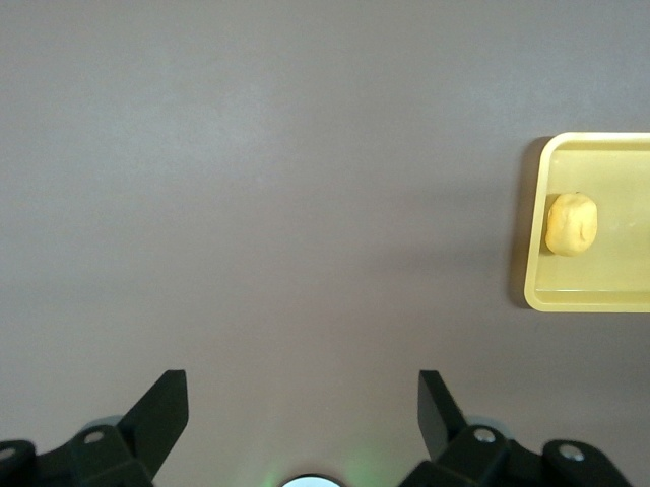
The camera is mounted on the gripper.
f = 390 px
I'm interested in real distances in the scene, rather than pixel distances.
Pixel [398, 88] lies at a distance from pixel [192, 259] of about 40 cm.
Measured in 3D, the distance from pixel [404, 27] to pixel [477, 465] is 56 cm.
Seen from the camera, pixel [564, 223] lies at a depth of 54 cm.
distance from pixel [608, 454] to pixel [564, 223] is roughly 42 cm
